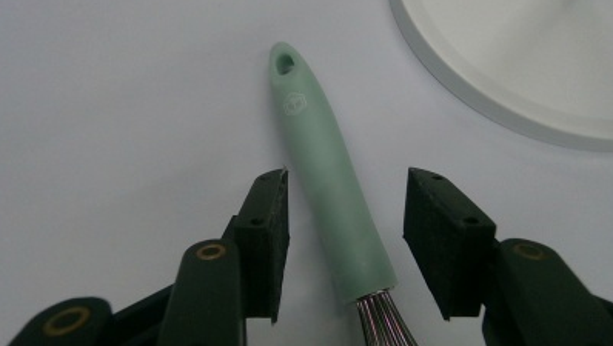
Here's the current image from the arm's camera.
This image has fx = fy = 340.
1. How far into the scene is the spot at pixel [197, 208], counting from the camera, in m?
Its depth is about 0.153 metres.
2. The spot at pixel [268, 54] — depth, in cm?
The camera is 18.2 centimetres from the spot at pixel [268, 54].
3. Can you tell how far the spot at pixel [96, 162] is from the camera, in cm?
That's 15.9 centimetres.
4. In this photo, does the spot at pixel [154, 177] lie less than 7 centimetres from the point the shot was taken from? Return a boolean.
false
